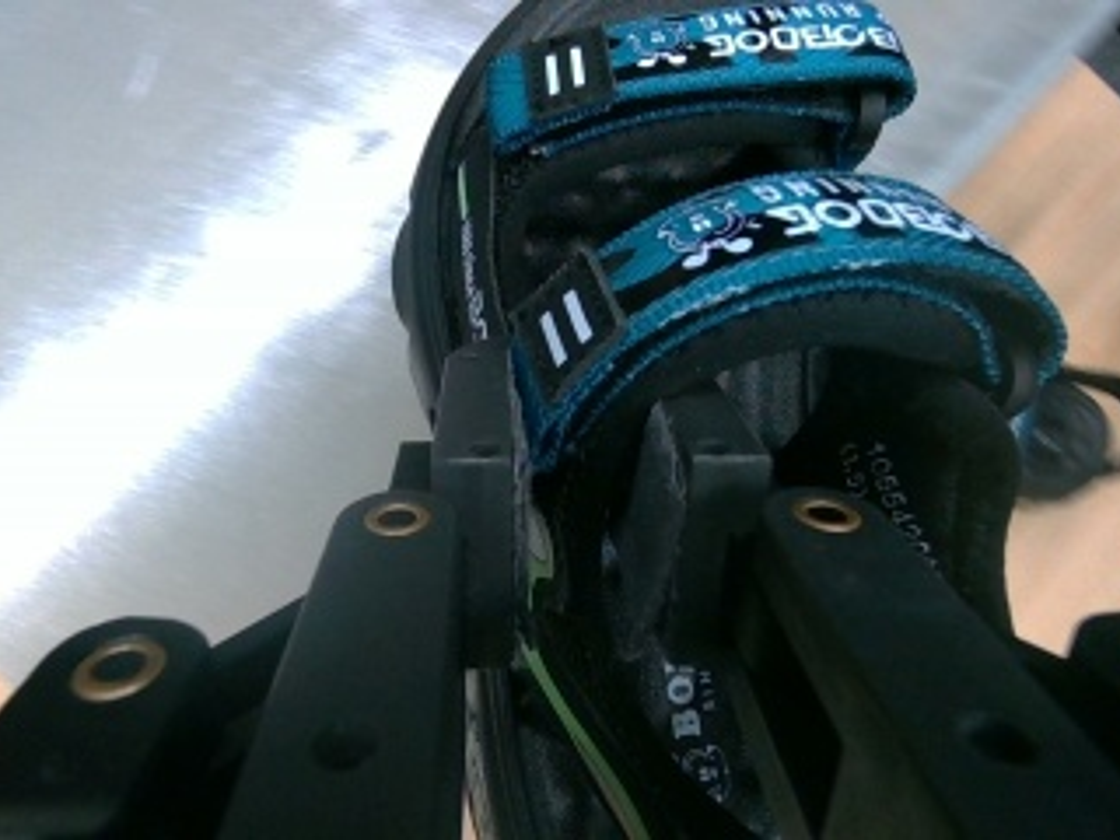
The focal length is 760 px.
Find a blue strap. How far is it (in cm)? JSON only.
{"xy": [778, 239], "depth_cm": 9.3}
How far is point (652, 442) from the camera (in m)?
0.093
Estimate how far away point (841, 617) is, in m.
0.064
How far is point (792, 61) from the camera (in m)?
0.110
